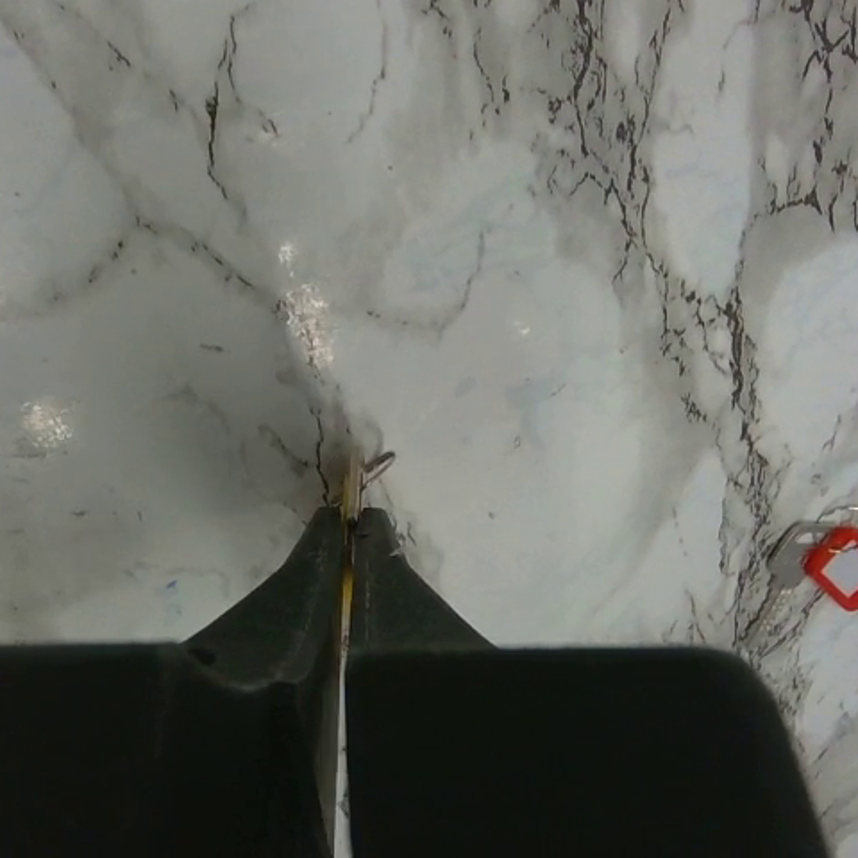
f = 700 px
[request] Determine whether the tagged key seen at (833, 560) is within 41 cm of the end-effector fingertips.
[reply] Yes.
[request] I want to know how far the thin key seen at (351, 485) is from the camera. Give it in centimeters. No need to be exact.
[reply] 16 cm.
